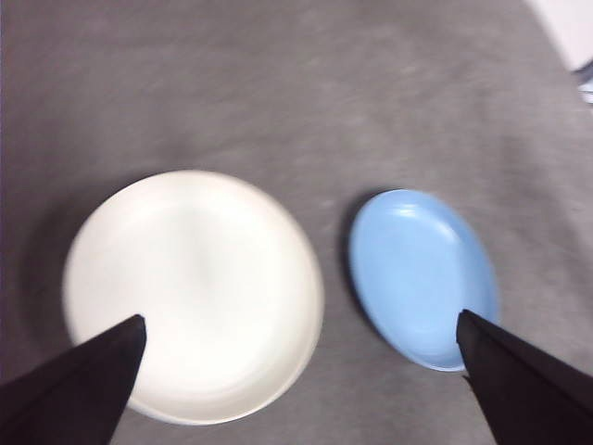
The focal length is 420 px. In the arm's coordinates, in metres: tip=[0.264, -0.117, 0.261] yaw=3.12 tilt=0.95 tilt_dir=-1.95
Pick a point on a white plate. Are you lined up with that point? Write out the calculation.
White plate: at (199, 292)
Where the gripper would land if lowered straight down: (163, 405)
Offset right in the image ≈ 0.016 m
Offset up in the image ≈ 0.089 m
Image right, in the arm's axes = (cos(yaw), sin(yaw)) = (cos(3.12), sin(3.12)) = (-1.000, 0.022)
Image up, in the arm's axes = (-sin(yaw), cos(yaw)) = (-0.022, -1.000)
Move = offset right × image right + offset up × image up = 0.016 × (-1.000, 0.022) + 0.089 × (-0.022, -1.000) = (-0.018, -0.089) m
Target = tip + move = (0.264, -0.117) + (-0.018, -0.089) = (0.246, -0.206) m
Distance to move = √((-0.018)² + (-0.089)²) = 0.091 m
Lined up (within 0.02 m)? 0.091 ≥ 0.02, so no
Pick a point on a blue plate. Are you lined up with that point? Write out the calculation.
Blue plate: at (422, 279)
Where the gripper would land if lowered straight down: (163, 405)
Offset right in the image ≈ 0.262 m
Offset up in the image ≈ 0.141 m
Image right, in the arm's axes = (cos(yaw), sin(yaw)) = (cos(3.12), sin(3.12)) = (-1.000, 0.022)
Image up, in the arm's axes = (-sin(yaw), cos(yaw)) = (-0.022, -1.000)
Move = offset right × image right + offset up × image up = 0.262 × (-1.000, 0.022) + 0.141 × (-0.022, -1.000) = (-0.265, -0.135) m
Target = tip + move = (0.264, -0.117) + (-0.265, -0.135) = (-0.001, -0.252) m
Distance to move = √((-0.265)² + (-0.135)²) = 0.297 m
Lined up (within 0.02 m)? 0.297 ≥ 0.02, so no
